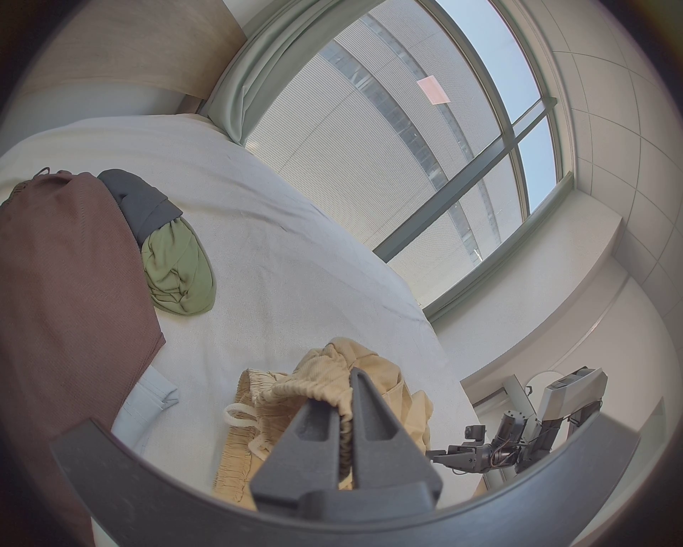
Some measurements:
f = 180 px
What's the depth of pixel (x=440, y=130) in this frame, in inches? 40.3 in.
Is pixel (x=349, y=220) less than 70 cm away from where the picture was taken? No.
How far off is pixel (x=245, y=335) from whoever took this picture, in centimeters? 23.8 cm.
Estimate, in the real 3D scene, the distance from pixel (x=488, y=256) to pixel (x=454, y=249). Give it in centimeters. 47.1 cm.
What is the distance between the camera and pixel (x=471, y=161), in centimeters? 120.0 cm.
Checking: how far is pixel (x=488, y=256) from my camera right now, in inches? 64.6 in.
